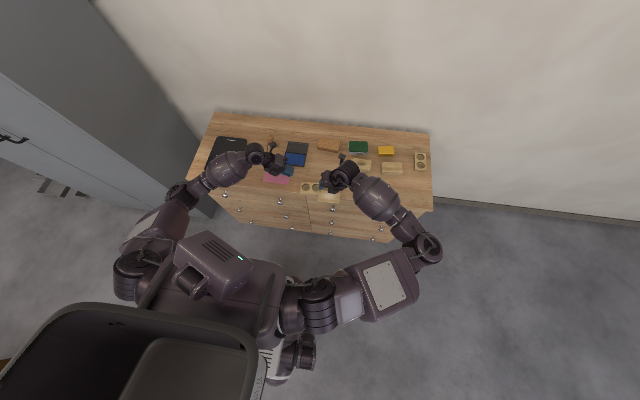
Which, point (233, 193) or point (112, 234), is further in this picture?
point (112, 234)

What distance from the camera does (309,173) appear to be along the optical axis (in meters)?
1.118

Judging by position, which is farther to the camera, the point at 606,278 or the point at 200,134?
the point at 606,278

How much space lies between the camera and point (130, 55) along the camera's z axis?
3.353ft

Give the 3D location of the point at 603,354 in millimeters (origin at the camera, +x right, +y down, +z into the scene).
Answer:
(1863, 1015, 1485)

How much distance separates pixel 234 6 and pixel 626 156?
197.5 centimetres

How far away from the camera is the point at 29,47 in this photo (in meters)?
0.703

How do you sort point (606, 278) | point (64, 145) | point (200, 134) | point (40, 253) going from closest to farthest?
point (64, 145) < point (200, 134) < point (606, 278) < point (40, 253)

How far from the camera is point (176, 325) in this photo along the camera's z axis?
1.214 ft

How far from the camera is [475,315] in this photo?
158.6 centimetres

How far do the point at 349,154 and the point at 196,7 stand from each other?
2.719ft

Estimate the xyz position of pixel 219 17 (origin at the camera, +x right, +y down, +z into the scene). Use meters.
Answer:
(-0.373, -0.677, 0.839)

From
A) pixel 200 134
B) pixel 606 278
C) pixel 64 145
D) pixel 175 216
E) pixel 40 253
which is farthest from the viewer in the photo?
pixel 40 253

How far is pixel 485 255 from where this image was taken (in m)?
1.747

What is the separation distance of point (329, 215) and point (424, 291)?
96.6 cm

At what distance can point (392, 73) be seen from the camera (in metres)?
0.940

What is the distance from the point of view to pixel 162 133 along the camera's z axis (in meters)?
1.258

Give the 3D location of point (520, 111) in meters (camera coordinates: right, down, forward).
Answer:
(0.901, -0.398, 1.016)

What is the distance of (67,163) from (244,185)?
99.1cm

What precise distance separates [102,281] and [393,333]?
2182mm

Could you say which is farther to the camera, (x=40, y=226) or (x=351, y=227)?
(x=40, y=226)

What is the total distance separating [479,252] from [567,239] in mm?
723

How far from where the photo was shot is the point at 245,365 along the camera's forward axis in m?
0.504
